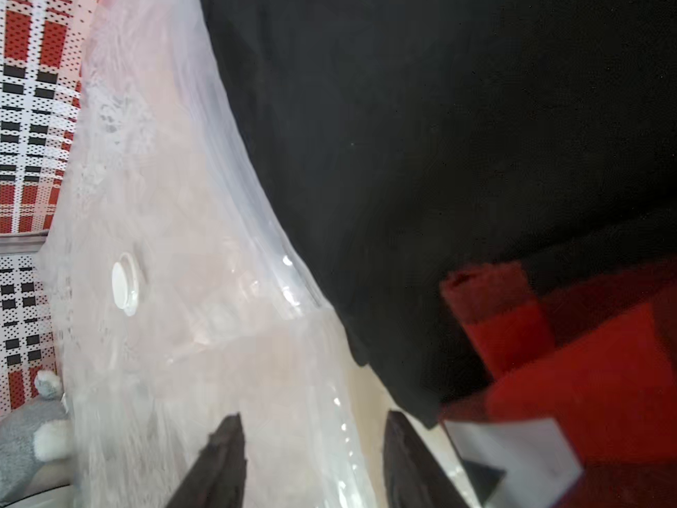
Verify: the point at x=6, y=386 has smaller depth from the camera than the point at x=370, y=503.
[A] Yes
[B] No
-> B
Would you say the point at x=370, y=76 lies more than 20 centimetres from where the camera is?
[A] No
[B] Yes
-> A
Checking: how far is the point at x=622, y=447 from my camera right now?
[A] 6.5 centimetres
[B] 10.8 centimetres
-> A
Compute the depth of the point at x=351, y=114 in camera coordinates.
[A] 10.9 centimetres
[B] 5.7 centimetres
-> A
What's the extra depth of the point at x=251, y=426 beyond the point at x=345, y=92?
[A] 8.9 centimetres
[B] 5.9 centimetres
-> A
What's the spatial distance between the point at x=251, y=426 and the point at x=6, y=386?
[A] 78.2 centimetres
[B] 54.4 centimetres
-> A
